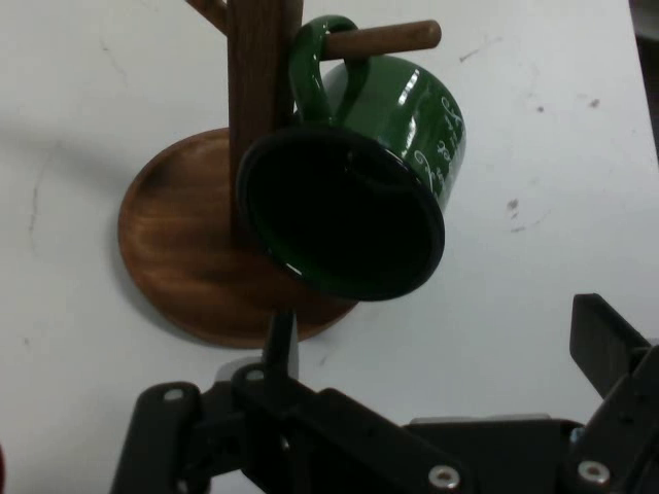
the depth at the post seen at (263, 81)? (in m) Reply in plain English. From the lens, the post seen at (263, 81) is about 0.235 meters away.
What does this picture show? A green mug with a dark rim hangs by its handle from a wooden stand with a round base on a scuffed white surface, with black gripper parts in the foreground.
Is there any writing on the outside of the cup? Yes, there is white lettering on its side.
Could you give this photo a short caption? Green mug hanging on a wooden stand
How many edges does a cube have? A cube has twelve edges.
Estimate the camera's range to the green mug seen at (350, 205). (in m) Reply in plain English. Along the camera's viewing axis, the green mug seen at (350, 205) is 0.313 meters out.
